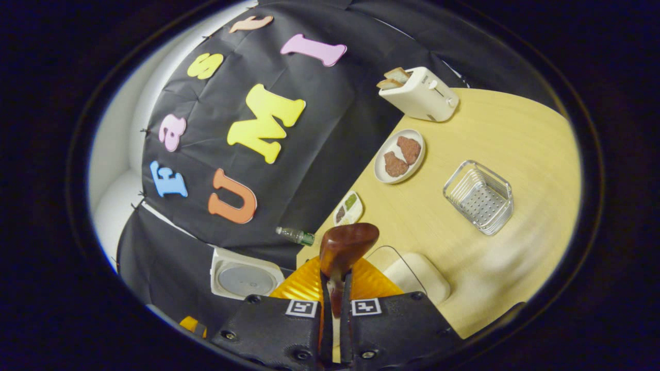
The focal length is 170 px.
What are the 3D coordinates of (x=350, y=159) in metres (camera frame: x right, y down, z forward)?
(0.086, -0.154, 0.763)

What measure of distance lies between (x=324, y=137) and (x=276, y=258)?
3.051ft

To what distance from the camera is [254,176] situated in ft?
2.587

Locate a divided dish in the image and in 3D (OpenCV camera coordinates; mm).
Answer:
(348, 207), at (65, 85, 653)

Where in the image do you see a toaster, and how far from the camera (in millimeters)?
(418, 93), 295 millimeters

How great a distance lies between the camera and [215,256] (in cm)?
33.9

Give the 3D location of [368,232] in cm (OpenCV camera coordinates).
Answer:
(1.9, 2.6, 8.3)

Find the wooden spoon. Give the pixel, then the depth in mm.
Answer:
[346, 245], 79 mm

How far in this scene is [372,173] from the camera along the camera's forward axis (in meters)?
0.622

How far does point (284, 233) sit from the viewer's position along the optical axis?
637mm

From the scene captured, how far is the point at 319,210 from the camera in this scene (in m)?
0.878

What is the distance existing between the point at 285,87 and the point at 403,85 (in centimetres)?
52.4

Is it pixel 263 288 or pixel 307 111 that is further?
pixel 307 111

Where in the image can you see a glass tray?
(399, 257)

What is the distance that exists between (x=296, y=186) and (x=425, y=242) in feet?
2.161

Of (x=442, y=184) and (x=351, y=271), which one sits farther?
(x=442, y=184)

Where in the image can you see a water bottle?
(294, 236)

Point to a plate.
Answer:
(380, 170)

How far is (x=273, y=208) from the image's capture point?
86.3 cm

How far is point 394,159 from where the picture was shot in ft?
1.668

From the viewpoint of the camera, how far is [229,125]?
66.2cm

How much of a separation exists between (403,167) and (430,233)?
23.7 centimetres

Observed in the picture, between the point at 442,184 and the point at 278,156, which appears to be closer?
the point at 442,184
